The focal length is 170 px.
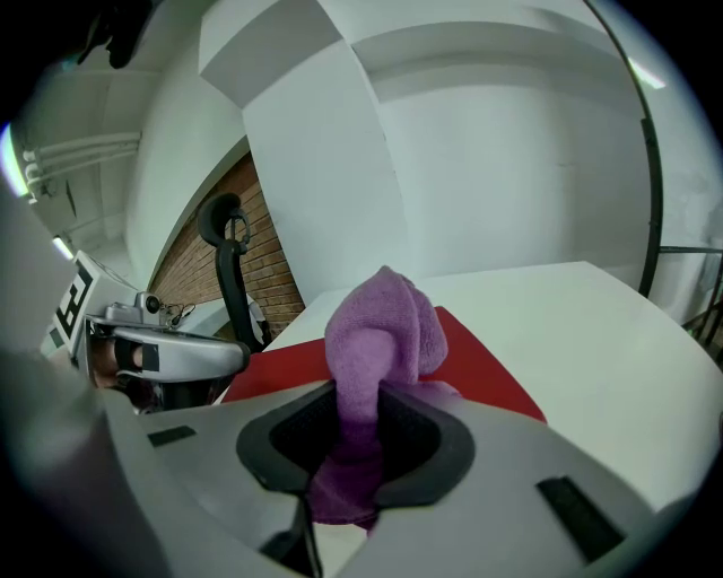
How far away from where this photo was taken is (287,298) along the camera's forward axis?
0.89m

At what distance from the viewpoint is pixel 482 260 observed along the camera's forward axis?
0.42m

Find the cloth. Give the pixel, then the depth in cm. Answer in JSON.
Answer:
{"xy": [377, 327], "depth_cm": 9.5}

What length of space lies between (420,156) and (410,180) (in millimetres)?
66

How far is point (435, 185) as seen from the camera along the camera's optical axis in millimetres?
366

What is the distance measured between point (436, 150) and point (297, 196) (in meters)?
0.39

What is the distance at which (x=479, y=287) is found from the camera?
0.32 metres

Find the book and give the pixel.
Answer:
(491, 373)

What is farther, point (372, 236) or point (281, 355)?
point (372, 236)

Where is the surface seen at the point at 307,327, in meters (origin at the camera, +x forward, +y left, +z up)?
(0.355, 0.117, -0.075)

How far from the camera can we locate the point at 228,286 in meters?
0.32

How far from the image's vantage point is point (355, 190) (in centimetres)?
38.0

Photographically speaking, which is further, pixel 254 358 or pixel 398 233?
pixel 398 233

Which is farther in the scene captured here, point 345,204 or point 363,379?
point 345,204

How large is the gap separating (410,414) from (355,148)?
0.48 metres

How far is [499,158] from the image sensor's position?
0.950ft

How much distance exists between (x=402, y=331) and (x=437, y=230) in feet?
1.35

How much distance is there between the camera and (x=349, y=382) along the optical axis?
8.6 cm

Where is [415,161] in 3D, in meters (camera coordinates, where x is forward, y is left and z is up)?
(0.351, -0.131, 0.324)
